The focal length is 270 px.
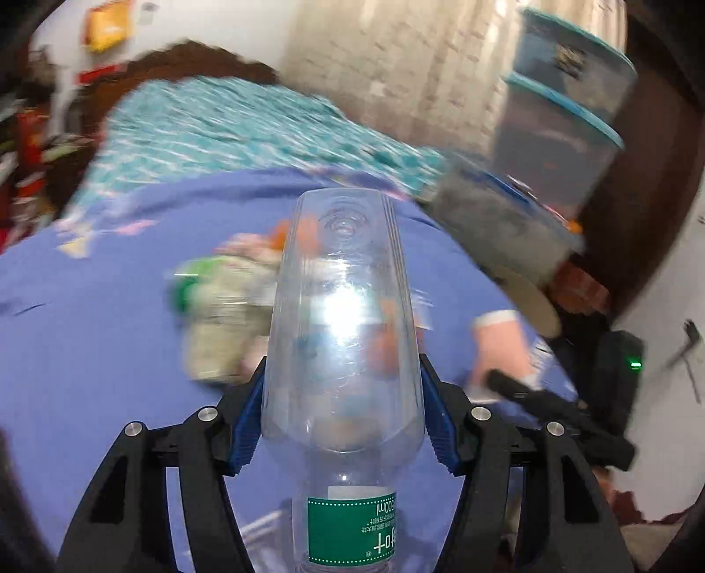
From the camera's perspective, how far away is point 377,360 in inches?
3.61

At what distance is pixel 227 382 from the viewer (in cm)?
22.0

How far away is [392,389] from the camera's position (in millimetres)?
88

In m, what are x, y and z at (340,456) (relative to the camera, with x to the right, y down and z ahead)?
(-0.002, 0.052, 0.076)

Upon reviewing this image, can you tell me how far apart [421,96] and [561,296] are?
4.163 ft

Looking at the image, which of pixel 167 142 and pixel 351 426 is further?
pixel 167 142

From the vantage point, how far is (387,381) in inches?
3.50

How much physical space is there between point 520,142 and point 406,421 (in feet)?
2.499

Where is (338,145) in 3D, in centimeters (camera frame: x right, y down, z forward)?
(-3.4, -59.9, 96.0)

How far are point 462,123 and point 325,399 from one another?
147.3 cm

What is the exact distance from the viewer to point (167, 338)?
0.773 ft

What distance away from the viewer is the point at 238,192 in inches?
18.79

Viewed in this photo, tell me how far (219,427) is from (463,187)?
0.749 metres

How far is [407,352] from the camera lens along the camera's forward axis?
0.097m

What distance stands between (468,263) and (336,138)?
828 millimetres

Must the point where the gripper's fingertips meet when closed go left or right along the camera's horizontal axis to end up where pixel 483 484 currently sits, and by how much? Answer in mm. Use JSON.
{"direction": "right", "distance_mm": 33}

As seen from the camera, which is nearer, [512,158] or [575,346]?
[512,158]

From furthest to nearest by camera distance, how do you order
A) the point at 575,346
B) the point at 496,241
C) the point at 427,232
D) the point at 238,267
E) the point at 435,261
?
the point at 575,346 > the point at 496,241 > the point at 427,232 > the point at 435,261 > the point at 238,267

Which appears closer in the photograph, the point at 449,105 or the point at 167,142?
the point at 167,142

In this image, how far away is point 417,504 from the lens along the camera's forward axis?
0.595 feet

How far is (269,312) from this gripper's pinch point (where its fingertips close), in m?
0.124

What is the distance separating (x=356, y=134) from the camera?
1083 mm

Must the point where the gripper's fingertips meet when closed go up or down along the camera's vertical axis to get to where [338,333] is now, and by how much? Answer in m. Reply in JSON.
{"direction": "up", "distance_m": 0.022}

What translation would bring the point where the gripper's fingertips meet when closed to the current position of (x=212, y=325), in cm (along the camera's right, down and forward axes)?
(-12.1, -0.9, 9.2)

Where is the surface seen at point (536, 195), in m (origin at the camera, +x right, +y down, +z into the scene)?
(0.505, -0.269, 0.551)

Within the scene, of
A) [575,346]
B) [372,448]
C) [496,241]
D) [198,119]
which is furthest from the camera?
[198,119]

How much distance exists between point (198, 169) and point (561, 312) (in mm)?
1393
